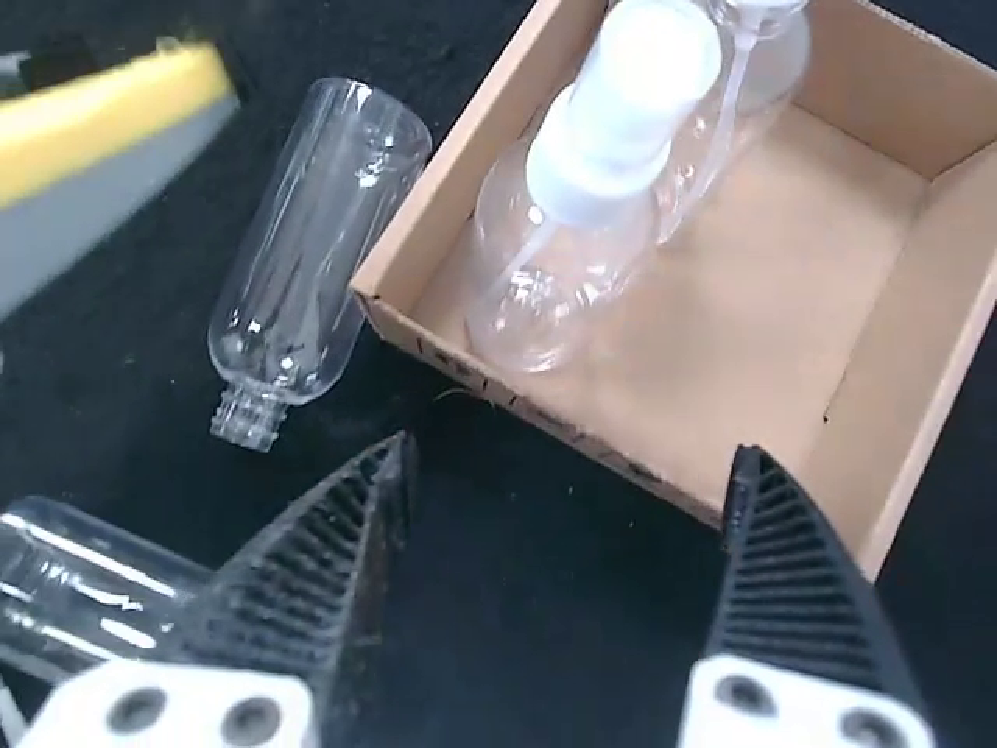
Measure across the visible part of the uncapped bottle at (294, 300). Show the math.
Actual span: about 11.5 cm
Endpoints: (237, 445), (378, 89)
Span in pixels = sqrt((378 - 237)^2 + (445 - 89)^2) = 383 px
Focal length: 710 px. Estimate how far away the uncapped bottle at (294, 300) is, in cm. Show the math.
Depth = focal length * actual span / span in pixels = 710 * 11.5 / 383 = 21.3 cm
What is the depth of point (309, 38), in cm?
25.4
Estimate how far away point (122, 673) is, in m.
0.072
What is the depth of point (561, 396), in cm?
23.5
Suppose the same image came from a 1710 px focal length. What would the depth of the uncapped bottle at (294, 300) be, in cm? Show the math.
Depth = focal length * actual span / span in pixels = 1710 * 11.5 / 383 = 51.3 cm
